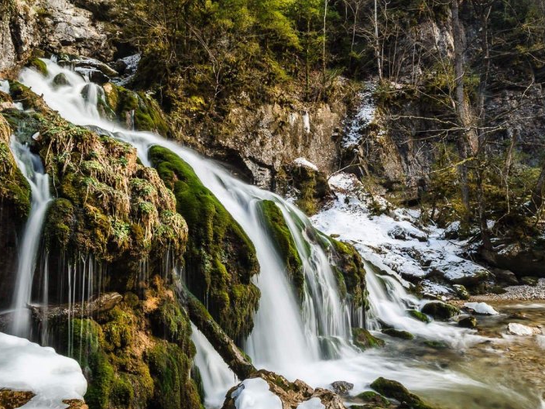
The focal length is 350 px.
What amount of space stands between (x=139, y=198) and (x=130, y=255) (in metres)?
0.71

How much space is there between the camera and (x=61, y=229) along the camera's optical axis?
329 cm

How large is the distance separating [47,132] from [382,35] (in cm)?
2464

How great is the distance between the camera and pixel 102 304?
3351mm

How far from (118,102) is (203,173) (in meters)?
4.47

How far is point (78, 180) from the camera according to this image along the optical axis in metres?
3.80

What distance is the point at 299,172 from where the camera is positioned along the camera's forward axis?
1527 cm

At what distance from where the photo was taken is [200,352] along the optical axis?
4.37m

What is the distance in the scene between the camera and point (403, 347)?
6.67m

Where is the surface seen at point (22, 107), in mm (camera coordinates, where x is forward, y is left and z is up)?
(7062, 5040, 1957)

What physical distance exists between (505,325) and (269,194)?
19.8 ft

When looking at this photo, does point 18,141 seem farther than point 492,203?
No

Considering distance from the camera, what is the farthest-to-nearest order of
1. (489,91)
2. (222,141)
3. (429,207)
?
1. (489,91)
2. (429,207)
3. (222,141)

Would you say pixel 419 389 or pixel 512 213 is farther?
pixel 512 213

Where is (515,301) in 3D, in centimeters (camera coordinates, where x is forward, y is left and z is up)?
(942, -658, -263)

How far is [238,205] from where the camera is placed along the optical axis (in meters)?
7.39

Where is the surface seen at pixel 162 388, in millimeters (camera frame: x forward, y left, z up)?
(3338, 1052, -1754)

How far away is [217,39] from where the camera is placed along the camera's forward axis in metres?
14.5

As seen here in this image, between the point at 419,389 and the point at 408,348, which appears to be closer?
the point at 419,389

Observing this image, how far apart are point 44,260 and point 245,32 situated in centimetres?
1428

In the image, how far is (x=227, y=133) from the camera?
1407cm

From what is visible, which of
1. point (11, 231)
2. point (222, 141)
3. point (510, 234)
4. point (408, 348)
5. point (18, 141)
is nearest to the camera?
point (11, 231)

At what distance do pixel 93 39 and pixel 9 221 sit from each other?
16.9 metres
